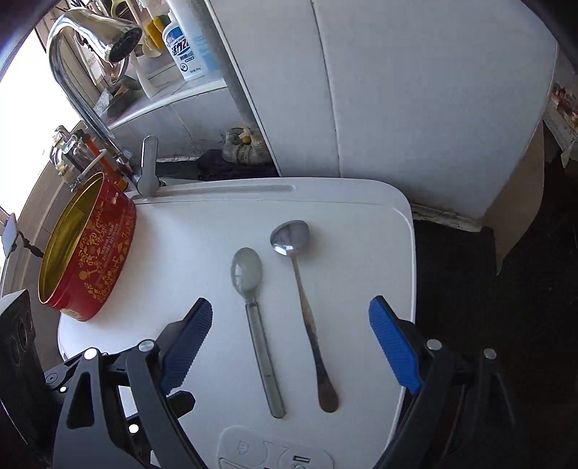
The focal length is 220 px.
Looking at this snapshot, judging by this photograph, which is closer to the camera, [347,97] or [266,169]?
[347,97]

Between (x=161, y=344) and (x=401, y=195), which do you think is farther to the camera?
(x=401, y=195)

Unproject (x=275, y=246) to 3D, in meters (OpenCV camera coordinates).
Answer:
(-0.015, 0.006, 0.207)

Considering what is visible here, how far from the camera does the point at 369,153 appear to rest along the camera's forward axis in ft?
0.69

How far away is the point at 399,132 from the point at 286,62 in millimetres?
122

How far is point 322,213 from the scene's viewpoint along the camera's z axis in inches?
8.69

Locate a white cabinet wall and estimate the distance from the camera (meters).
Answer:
[397, 90], 0.135 meters

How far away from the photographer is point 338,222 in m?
0.21

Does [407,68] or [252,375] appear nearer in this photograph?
[407,68]

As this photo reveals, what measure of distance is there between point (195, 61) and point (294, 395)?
0.48 metres

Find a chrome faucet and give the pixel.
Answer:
(59, 65)

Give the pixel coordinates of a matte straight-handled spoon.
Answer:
(258, 324)

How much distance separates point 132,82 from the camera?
346 millimetres

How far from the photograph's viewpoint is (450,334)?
177 millimetres

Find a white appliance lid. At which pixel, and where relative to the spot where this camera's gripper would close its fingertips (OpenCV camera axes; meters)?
(202, 249), offset (-0.102, -0.026, 0.106)

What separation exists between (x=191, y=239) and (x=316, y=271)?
6.10 inches

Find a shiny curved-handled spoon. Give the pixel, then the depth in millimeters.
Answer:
[307, 310], 176 millimeters

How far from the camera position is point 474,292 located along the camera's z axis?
18.9 cm

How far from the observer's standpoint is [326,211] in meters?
0.22

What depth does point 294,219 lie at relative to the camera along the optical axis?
0.738ft

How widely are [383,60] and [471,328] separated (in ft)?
0.91

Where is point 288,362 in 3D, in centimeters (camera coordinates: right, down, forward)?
(-0.3, 9.8, 15.7)
